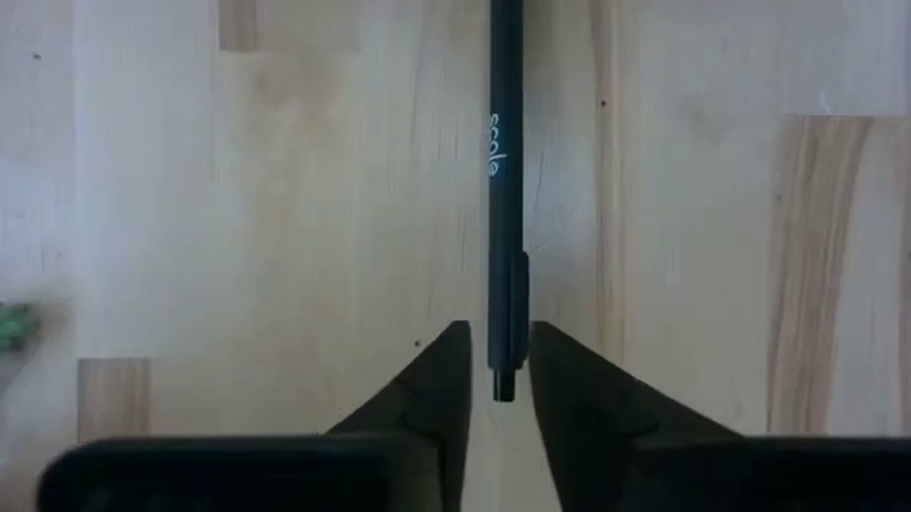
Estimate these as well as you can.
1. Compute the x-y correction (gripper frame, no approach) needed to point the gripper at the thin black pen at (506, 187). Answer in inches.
right: 0.1, then up: 1.2
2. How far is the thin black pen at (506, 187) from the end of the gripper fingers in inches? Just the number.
1.7
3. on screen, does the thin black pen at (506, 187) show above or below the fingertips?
above
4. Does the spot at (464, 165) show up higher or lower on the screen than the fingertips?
higher
